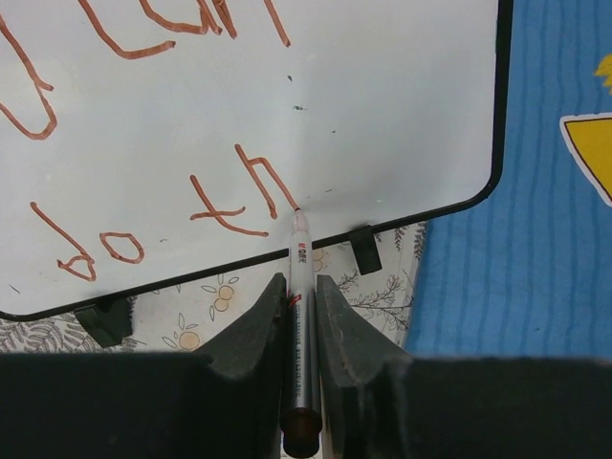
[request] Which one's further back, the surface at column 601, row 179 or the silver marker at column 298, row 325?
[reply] the surface at column 601, row 179
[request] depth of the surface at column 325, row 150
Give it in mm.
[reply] 189mm
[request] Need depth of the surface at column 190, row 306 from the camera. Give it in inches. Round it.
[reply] 10in
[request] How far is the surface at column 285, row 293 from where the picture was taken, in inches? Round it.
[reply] 5in
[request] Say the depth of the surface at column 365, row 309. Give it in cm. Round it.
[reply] 24cm
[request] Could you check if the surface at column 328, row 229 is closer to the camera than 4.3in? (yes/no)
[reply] no
